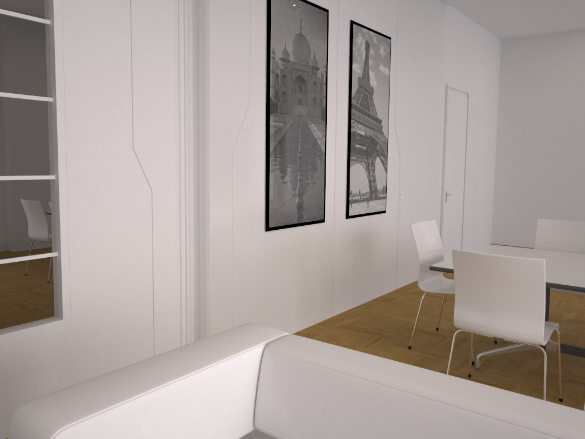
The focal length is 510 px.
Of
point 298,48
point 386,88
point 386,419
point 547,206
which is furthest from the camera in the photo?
point 547,206

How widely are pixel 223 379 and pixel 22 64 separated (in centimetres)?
201

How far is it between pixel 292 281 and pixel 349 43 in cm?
217

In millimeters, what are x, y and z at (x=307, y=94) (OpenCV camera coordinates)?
(116, -916, 4041)

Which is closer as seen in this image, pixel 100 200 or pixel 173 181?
pixel 100 200

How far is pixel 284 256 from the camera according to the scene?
397 centimetres

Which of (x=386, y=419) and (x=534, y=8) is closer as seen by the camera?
(x=386, y=419)

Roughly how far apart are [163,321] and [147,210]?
0.74m

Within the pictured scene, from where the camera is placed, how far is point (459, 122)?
724 cm

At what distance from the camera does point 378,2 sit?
4884 mm

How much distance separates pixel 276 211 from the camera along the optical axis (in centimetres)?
383

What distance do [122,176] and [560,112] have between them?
24.8ft

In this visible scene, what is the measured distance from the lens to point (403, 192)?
5.59 m

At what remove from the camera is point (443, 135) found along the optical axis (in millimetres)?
6839

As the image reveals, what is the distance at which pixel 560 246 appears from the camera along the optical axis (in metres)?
4.29

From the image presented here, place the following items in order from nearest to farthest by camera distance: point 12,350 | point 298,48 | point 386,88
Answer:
point 12,350
point 298,48
point 386,88

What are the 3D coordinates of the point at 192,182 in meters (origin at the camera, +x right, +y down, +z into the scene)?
(-0.67, -0.18, 3.39)

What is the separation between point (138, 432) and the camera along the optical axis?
46.3 inches

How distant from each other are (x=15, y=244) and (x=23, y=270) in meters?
0.14

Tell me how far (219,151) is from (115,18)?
99 centimetres

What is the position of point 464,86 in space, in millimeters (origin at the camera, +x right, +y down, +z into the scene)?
(2508, -1780, 7376)

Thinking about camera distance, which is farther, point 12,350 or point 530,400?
point 12,350

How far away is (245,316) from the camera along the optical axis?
3655 millimetres
